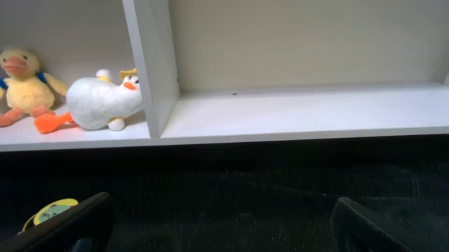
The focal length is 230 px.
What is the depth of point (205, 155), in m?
0.424
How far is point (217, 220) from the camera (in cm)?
29.7
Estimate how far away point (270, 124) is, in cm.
33.0
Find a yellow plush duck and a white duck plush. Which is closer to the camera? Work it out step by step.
Yellow plush duck: at (30, 97), depth ≈ 38.2 cm
White duck plush: at (102, 101), depth ≈ 31.6 cm
Compare the depths: 31.6 < 38.2
Closer to the camera: white duck plush
